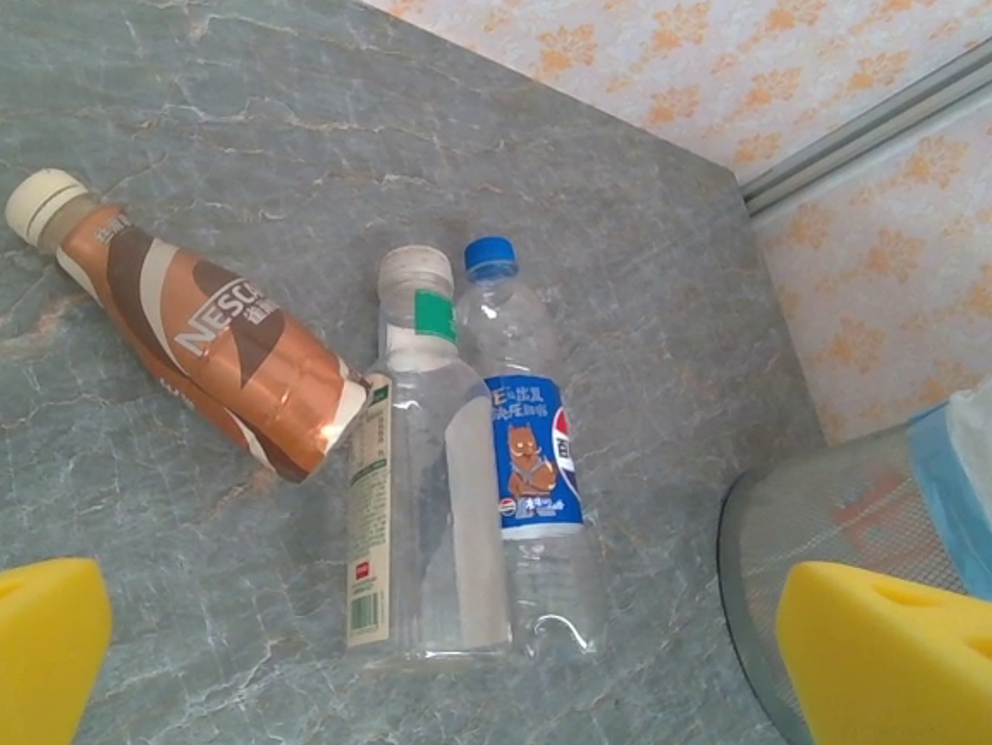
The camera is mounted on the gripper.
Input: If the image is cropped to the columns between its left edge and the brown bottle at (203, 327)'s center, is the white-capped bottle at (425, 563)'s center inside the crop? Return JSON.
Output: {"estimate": "no"}
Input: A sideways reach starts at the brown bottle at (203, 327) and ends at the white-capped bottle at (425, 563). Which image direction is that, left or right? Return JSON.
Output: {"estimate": "right"}
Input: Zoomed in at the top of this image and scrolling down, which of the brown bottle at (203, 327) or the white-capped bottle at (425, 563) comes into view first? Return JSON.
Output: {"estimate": "the brown bottle"}
